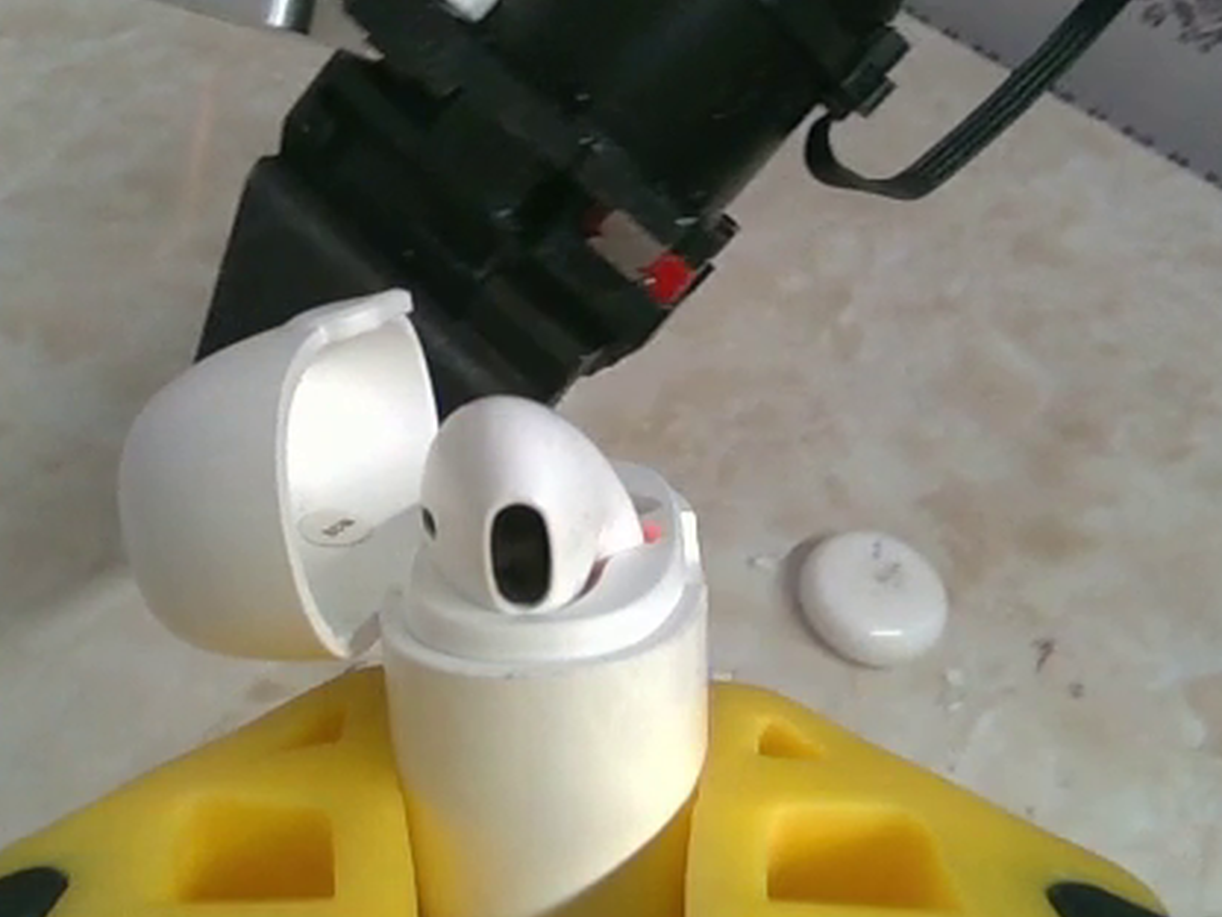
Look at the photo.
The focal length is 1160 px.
(1) Is the small white round disc at (870, 595) skinnier than 2.3 cm?
1: Yes
2: No
Solution: 2
(2) Pretend the robot grabs the small white round disc at (870, 595) and brings it to the charging case at (544, 748). Does the gripper carry it left or right in the frame?
1: right
2: left
Solution: 2
(3) Does the small white round disc at (870, 595) lie farther from the camera than the charging case at (544, 748), or closer to it?
1: farther
2: closer
Solution: 1
